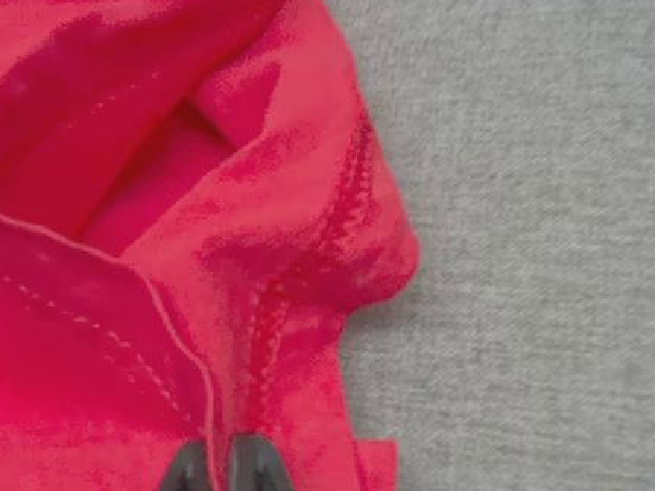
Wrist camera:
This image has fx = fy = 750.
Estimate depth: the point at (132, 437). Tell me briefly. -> Approximately 12.0 cm.
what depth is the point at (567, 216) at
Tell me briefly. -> The depth is 13.0 cm.
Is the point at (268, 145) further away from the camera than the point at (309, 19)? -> No
